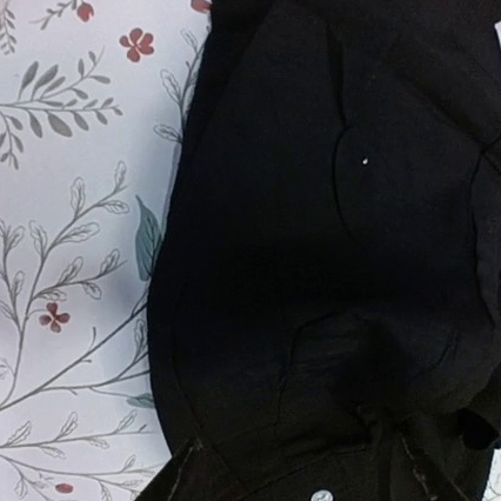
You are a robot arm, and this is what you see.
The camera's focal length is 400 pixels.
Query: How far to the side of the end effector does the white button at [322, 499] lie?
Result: 1.2 centimetres to the right, roughly.
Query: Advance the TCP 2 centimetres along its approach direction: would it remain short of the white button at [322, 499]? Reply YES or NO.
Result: YES.
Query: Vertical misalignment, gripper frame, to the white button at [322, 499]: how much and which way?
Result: Offset is 10.8 centimetres down.
